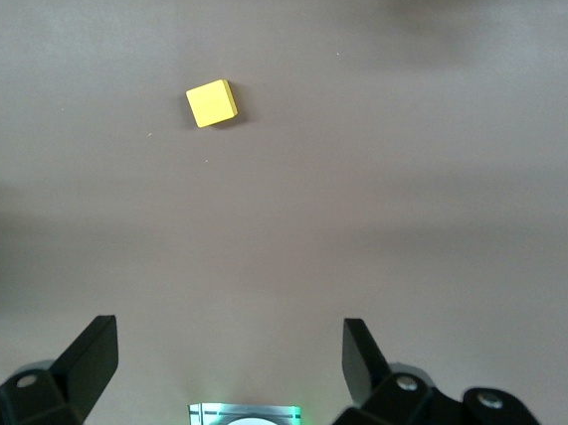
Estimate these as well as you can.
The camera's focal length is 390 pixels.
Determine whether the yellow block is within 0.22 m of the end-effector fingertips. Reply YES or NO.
NO
